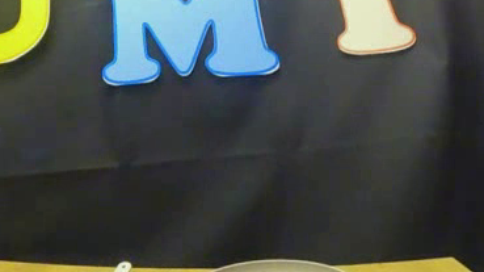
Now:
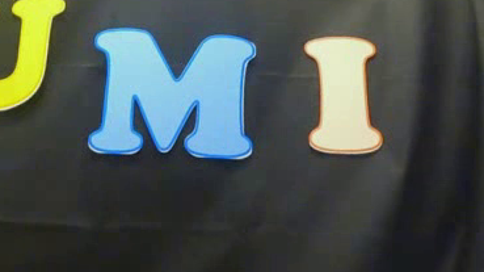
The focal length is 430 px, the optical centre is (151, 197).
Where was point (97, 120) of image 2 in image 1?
[110, 53]
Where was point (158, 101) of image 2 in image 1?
[170, 26]
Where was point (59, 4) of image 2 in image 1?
out of view
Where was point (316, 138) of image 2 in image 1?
[345, 42]
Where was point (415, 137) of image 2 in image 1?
[448, 29]
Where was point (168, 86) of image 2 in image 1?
[179, 10]
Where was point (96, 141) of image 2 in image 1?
[111, 73]
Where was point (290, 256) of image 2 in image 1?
[345, 177]
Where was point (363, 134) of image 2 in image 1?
[394, 32]
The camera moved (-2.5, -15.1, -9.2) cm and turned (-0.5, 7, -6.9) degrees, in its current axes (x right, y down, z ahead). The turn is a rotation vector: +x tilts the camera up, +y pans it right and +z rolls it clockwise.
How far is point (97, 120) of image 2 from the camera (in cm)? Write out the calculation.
Same point in image 1: (110, 53)
Lens distortion: too large to triangulate
Depth by eye ≈ 85.3 cm
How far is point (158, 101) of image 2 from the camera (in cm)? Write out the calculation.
Same point in image 1: (170, 26)
Lens distortion: too large to triangulate
Depth by eye ≈ 84.6 cm
